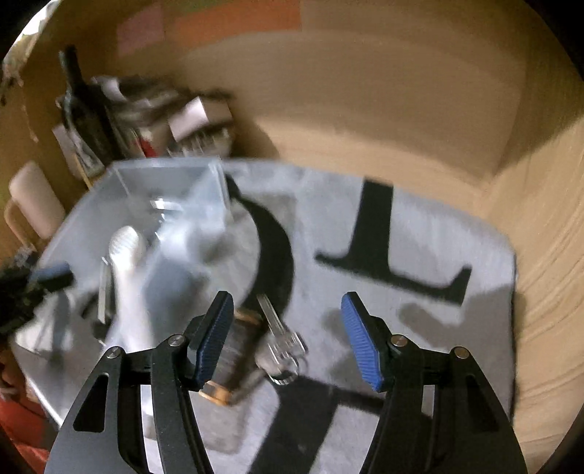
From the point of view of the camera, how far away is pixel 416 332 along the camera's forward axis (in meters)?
0.161

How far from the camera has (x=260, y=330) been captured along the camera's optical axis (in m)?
0.172

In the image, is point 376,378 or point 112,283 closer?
point 376,378

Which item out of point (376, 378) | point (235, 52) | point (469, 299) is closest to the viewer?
point (376, 378)

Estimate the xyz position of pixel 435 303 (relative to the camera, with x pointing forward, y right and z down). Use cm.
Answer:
(17.6, 14.3, 5.9)

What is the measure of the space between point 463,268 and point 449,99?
0.217m

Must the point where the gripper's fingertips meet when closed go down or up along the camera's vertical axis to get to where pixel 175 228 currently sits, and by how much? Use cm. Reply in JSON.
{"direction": "up", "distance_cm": 4.7}

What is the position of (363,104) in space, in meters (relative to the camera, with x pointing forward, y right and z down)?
(0.253, 0.105, -0.186)

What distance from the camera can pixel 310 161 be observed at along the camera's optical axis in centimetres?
35.0

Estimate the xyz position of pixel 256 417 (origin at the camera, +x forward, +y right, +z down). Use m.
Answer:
(0.126, -0.021, 0.128)

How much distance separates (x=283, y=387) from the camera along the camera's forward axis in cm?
14.2

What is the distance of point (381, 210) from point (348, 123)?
137 millimetres

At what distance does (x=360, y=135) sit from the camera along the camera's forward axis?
11.39 inches

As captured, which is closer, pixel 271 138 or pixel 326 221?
pixel 326 221

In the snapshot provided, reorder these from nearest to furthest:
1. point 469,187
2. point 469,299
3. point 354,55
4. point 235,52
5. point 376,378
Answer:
point 376,378, point 469,299, point 354,55, point 235,52, point 469,187

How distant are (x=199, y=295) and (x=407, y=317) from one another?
189 millimetres

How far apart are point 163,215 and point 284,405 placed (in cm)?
25.2

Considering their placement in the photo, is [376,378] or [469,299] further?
[469,299]

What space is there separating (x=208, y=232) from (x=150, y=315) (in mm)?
112

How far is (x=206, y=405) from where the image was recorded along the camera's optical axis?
0.427ft

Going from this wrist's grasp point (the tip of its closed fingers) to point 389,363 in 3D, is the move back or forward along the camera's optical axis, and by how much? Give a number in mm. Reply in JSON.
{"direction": "back", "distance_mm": 64}

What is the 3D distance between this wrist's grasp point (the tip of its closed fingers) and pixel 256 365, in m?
0.068

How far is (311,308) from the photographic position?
0.602ft

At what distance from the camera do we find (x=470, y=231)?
0.207 metres

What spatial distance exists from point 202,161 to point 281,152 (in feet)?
0.611

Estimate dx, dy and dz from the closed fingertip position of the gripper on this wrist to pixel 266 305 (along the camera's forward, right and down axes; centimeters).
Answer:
(5.7, -1.7, 1.8)

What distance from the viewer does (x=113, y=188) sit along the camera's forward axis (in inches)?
8.66
